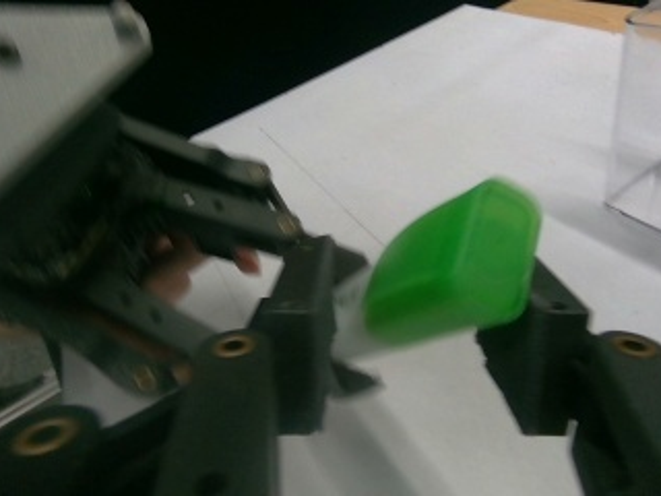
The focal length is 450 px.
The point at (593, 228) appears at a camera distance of 9.1 in.
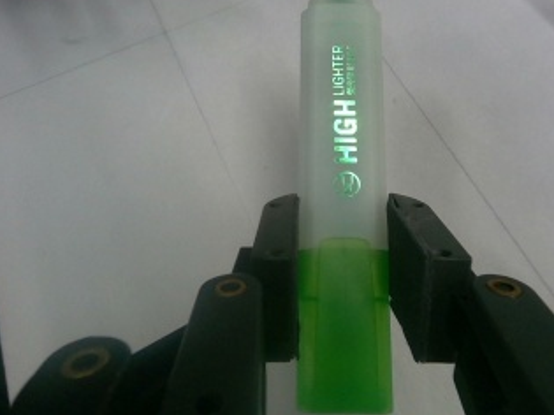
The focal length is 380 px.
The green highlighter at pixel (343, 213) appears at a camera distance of 3.5 in.
